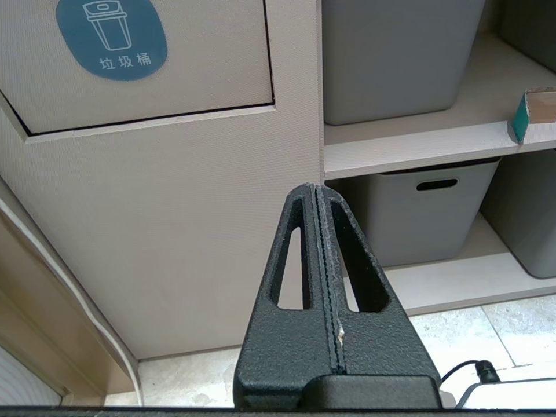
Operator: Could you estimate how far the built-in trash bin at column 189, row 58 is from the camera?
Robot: It's roughly 16.1 inches from the lens.
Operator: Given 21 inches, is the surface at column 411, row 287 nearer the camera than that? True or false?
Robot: false
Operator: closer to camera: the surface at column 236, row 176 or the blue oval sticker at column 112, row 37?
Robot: The blue oval sticker at column 112, row 37 is nearer the lens.
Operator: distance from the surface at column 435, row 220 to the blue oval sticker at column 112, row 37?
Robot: About 26.3 inches apart.
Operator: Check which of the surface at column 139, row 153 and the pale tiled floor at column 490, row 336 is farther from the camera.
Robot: My answer is the pale tiled floor at column 490, row 336.
